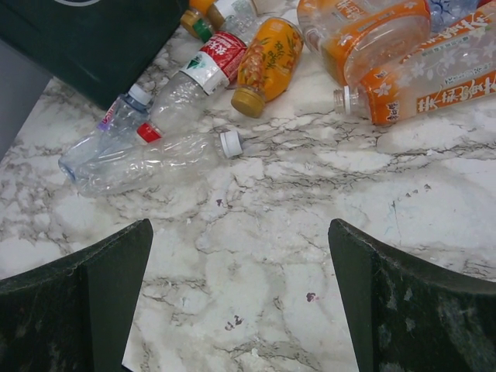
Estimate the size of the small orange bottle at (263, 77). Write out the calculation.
Physical size ~ 12.1 cm
Edge pixels: (246, 115), (288, 22)
Size in pixels = sqrt((288 - 246)**2 + (115 - 22)**2) = 102 px
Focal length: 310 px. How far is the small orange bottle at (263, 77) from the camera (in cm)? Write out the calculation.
Distance = focal length * physical size / size in pixels = 310 * 12.1 / 102 = 36.8 cm
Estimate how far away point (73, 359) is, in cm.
8.5
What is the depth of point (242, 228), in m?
0.347
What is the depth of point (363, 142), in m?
0.332
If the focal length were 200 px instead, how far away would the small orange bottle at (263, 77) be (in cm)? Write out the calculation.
Distance = focal length * physical size / size in pixels = 200 * 12.1 / 102 = 23.7 cm
